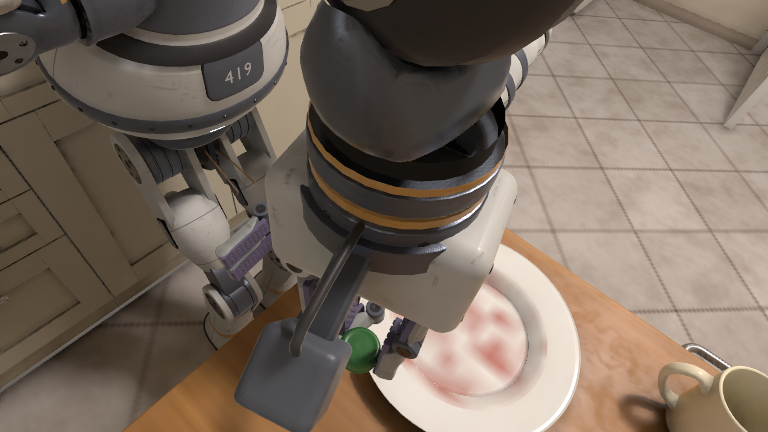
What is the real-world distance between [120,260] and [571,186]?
1.614m

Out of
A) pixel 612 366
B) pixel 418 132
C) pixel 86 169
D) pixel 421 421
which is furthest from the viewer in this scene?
pixel 86 169

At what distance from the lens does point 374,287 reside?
0.554 feet

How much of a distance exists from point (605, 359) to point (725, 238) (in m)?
1.607

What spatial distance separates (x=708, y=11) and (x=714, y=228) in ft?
5.947

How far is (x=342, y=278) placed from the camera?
0.138 m

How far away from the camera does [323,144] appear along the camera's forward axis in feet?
0.429

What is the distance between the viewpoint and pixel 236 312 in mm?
918

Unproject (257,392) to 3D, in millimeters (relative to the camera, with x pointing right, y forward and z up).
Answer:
(-34, 121, -48)

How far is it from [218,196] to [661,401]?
1.107m

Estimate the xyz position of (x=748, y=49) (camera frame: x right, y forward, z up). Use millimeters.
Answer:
(2251, 2765, 1028)

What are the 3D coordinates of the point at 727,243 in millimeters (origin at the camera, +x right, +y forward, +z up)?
(1336, 1741, -107)

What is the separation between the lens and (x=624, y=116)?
2.183 m

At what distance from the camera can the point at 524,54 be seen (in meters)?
0.479

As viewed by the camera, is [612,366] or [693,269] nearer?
[612,366]

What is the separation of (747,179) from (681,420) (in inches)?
79.61

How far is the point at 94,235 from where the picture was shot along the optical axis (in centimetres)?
100.1

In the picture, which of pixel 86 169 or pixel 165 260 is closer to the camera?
pixel 86 169

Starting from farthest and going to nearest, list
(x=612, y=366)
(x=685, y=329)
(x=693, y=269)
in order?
1. (x=693, y=269)
2. (x=685, y=329)
3. (x=612, y=366)

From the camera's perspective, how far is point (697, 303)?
155.0 cm

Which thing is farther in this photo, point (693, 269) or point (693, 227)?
point (693, 227)

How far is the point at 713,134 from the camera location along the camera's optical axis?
2176 millimetres

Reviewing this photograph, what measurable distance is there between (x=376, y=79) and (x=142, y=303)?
1447 mm
